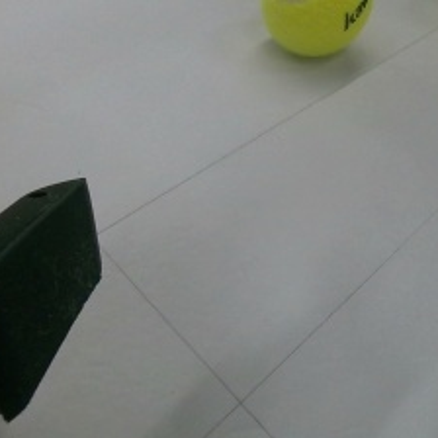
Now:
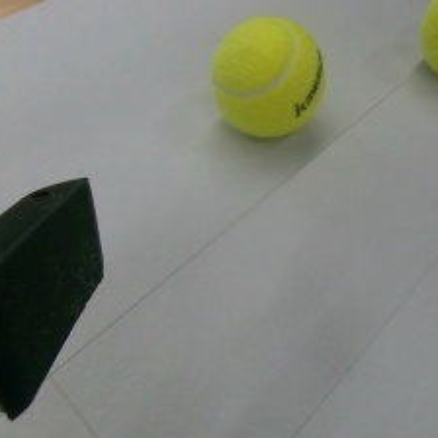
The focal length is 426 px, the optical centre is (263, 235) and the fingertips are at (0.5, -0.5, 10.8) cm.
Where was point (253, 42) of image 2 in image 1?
out of view
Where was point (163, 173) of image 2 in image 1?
[205, 80]
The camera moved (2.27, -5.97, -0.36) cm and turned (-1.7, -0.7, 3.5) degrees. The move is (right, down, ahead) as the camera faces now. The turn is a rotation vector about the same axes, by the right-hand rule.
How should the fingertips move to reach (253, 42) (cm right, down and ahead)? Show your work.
Match in image 1: out of view, so can't triangulate
Depth by eye ≈ 21.8 cm
Right of the camera = (x - centre x) · depth / focal length = (253 - 263) · 21.8 / 426 = -0.5 cm
Down from the camera = (y - centre y) · depth / focal length = (42 - 235) · 21.8 / 426 = -9.9 cm
From the fingertips = (right, down, depth) - fingertips = (-0.5, -9.9, 21.8) - (0.5, -0.5, 10.8) = (-1.0, -9.4, 11.0) cm
Between the fingers? no
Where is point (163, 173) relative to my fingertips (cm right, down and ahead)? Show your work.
Match in image 1: (205, 80)
Lens distortion: small
Corrected for the turn = (205, 80) rotated by (1.7, 0.7, -3.5) degrees = (200, 70)
Shift in y = 70 - 173 = -103 px
Pixels from centre = 70 - 235 = -165 px
Depth = (focal length · move down - pixels from centre · move ahead) / shift = (426 · (-5.97) - (-165) · (-0.36)) / (-103) = (-2543.22 - 59.4) / (-103) = -2602.62 / (-103) = 25.3 cm
Right of the camera = (x - centre x) · depth / focal length = (163 - 263) · 25.3 / 426 = -5.9 cm
Down from the camera = (y - centre y) · depth / focal length = (173 - 235) · 25.3 / 426 = -3.7 cm
From the fingertips = (right, down, depth) - fingertips = (-5.9, -3.7, 25.3) - (0.5, -0.5, 10.8) = (-6.4, -3.2, 14.5) cm
Between the fingers? no
